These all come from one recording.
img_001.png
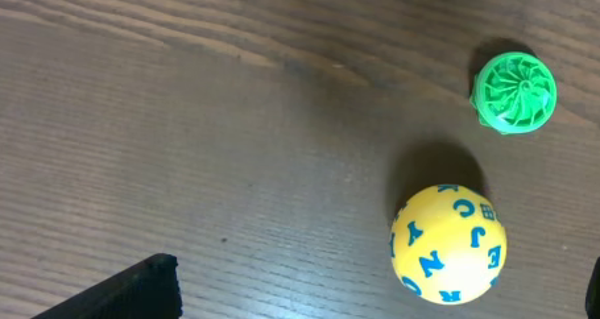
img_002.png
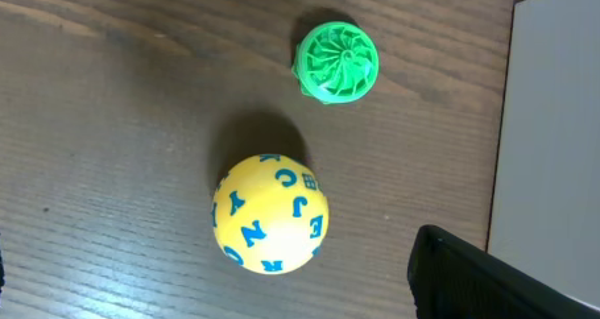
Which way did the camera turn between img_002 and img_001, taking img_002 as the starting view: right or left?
left
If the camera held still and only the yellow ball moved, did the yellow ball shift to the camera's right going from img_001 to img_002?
no
